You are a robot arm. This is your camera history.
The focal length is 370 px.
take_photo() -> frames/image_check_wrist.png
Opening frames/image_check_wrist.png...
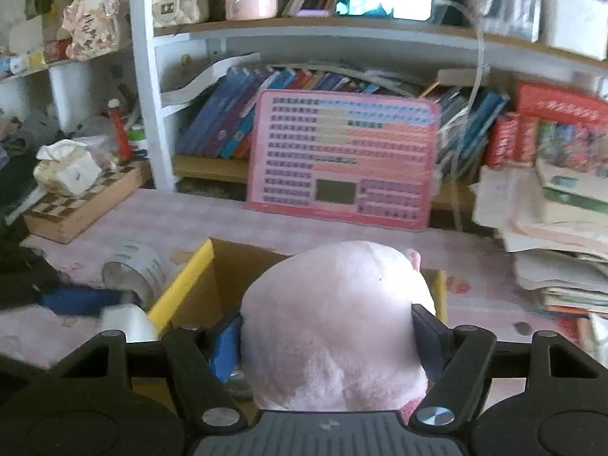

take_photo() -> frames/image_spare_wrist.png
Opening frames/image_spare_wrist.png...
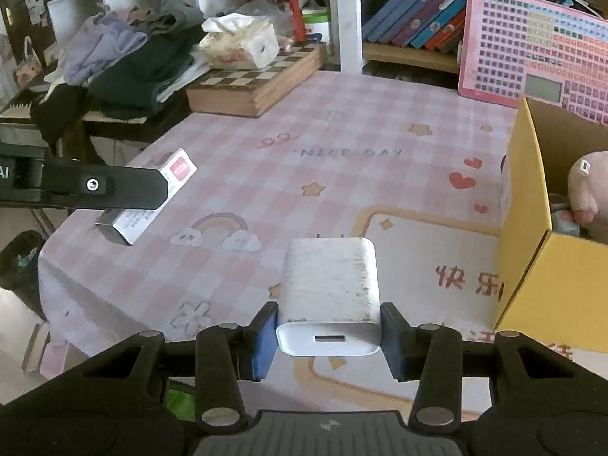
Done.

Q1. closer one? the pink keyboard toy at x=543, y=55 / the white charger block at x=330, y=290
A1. white charger block

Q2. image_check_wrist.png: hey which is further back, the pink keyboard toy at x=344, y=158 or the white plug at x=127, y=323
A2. pink keyboard toy

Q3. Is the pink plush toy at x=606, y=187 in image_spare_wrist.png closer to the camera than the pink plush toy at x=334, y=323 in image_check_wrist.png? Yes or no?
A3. No.

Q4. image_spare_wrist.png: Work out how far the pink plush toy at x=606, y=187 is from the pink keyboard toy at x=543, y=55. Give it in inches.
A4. 15.1

